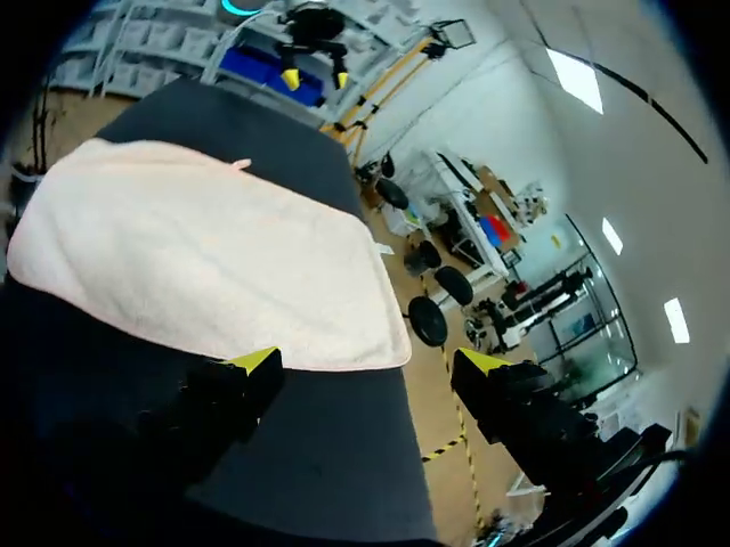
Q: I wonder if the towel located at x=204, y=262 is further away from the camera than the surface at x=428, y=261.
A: Nope.
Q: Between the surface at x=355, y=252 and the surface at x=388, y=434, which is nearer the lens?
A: surface at x=388, y=434
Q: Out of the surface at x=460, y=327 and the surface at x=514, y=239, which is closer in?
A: surface at x=460, y=327
